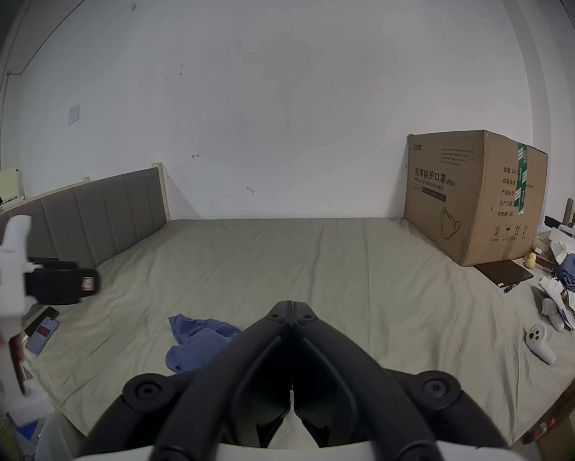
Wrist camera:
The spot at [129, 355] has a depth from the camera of 12.5 inches.
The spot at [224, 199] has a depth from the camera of 47.4 inches.
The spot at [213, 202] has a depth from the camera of 47.7 inches.
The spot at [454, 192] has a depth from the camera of 25.4 inches.
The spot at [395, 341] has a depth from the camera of 14.5 inches.
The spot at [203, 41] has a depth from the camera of 33.1 inches.
